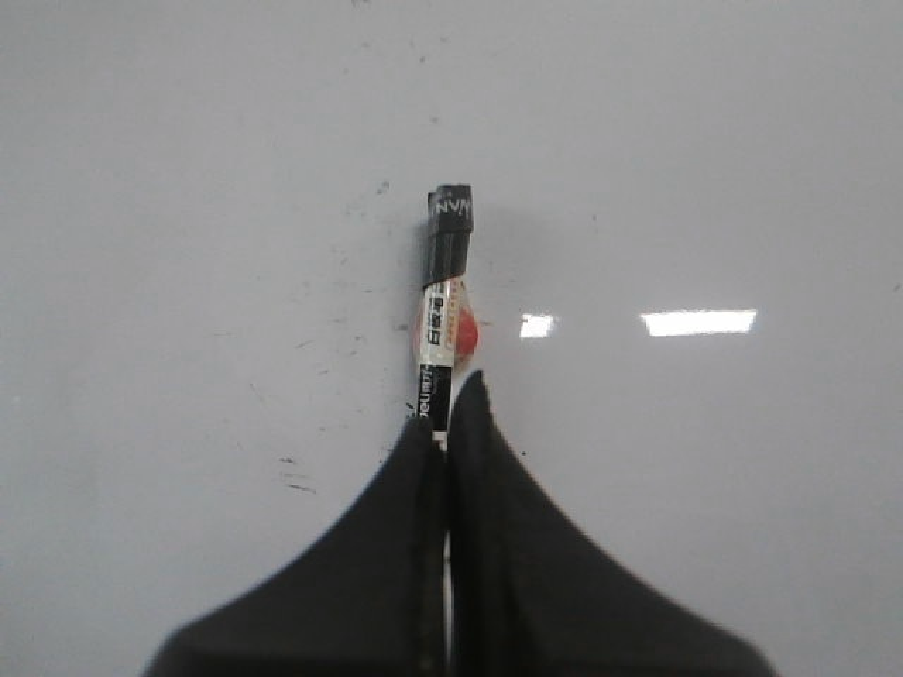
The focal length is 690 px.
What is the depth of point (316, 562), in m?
0.075
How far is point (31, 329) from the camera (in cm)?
33.3
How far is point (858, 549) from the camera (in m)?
0.312
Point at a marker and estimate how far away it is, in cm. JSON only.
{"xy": [449, 203], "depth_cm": 30.4}
